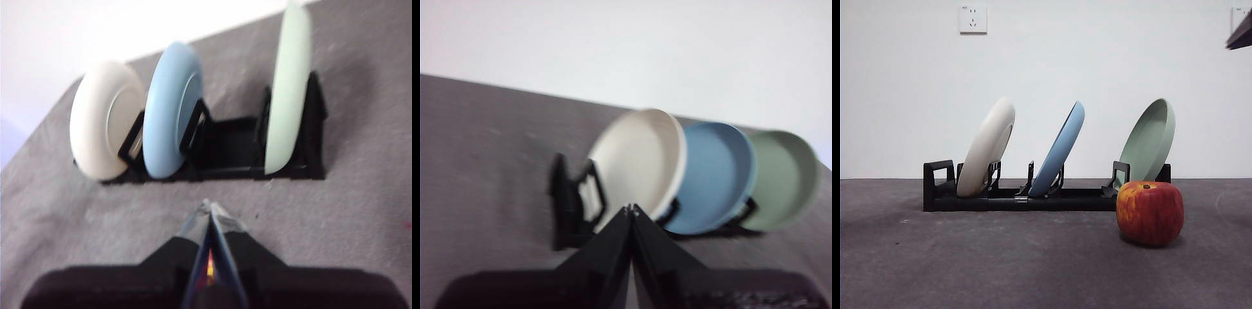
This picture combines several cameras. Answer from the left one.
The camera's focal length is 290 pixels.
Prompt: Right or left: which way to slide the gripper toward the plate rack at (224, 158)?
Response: My answer: right.

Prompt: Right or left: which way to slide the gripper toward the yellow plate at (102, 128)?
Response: My answer: left.

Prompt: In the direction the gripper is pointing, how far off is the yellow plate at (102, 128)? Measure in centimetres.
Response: Close to 29.1 cm.

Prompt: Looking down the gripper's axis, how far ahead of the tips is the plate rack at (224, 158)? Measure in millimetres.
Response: Approximately 306 mm.

